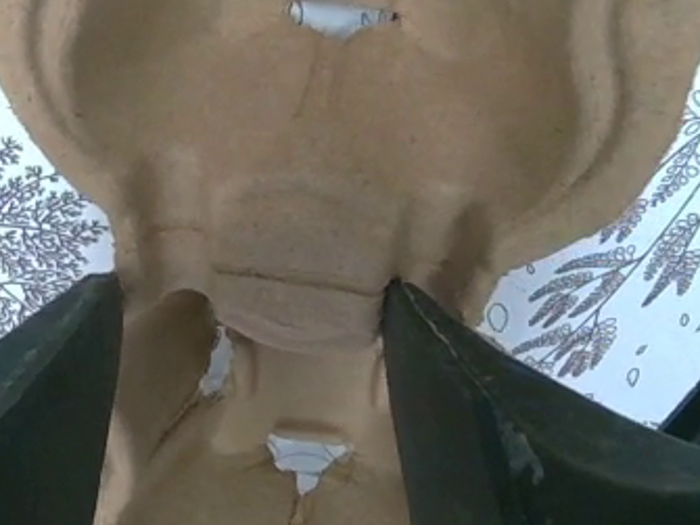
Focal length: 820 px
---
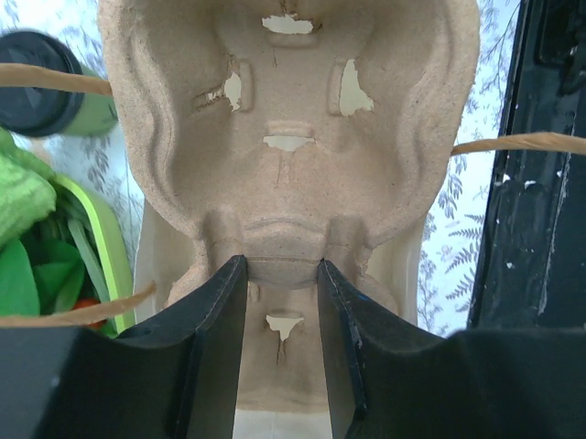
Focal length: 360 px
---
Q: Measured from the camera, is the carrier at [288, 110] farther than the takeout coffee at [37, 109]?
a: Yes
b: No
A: b
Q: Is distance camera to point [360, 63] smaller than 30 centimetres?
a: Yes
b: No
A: a
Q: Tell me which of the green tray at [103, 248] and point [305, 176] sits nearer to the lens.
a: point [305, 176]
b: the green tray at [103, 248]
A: a
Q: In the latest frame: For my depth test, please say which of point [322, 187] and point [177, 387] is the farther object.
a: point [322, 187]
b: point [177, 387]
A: a
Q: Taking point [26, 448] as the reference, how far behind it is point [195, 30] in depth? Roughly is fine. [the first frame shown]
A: 5 centimetres.
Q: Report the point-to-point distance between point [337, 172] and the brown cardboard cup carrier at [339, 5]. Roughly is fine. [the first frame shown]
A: 4 centimetres.
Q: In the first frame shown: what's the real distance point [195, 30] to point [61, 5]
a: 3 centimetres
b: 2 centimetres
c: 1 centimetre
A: a
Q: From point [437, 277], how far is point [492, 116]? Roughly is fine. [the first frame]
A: 3 centimetres.
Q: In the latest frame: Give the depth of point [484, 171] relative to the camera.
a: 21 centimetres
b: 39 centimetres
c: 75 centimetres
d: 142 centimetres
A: b
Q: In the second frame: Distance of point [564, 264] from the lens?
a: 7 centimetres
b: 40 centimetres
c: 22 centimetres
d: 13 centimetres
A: b
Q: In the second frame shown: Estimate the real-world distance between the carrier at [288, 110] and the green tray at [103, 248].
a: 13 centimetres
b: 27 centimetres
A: b
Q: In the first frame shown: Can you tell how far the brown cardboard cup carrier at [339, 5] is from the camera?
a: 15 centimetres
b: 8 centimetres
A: a
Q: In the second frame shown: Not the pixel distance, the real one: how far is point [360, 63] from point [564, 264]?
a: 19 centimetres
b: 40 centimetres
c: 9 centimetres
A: b
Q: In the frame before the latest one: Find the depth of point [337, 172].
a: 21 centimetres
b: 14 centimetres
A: b
